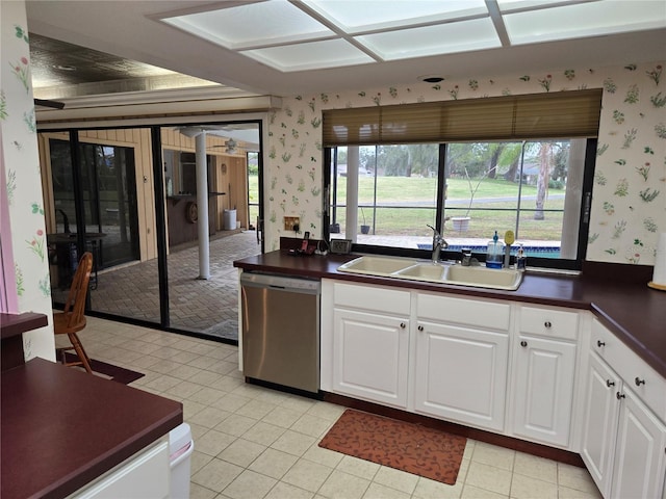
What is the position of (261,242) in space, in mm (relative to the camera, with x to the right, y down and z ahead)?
(-624, -59, 3799)

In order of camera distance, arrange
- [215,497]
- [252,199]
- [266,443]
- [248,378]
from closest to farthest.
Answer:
1. [215,497]
2. [266,443]
3. [248,378]
4. [252,199]

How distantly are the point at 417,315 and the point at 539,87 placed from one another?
1588 millimetres

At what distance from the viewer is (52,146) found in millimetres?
4922

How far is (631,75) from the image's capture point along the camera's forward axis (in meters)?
2.46

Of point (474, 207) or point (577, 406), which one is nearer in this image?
point (577, 406)

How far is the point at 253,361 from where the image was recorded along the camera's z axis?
310 cm

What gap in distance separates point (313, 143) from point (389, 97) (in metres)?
0.69

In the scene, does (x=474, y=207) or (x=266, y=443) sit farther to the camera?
(x=474, y=207)

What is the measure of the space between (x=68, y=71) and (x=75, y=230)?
78.6 inches

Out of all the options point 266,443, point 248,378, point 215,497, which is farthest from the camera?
point 248,378

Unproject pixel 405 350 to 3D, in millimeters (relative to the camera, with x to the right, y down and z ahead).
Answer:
(437, 613, 2623)

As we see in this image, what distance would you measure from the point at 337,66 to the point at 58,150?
3.91 meters

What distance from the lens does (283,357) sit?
2.99 meters

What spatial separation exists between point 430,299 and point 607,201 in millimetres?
1231

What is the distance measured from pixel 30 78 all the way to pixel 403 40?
5.40ft

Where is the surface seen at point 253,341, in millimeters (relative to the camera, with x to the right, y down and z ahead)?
(-564, 653, 3076)

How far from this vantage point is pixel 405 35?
213 centimetres

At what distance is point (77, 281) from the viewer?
3174 mm

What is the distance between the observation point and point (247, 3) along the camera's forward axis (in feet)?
5.48

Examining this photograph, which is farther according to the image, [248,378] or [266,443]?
[248,378]

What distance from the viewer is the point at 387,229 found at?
3.63m

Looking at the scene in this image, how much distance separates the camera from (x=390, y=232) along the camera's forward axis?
142 inches
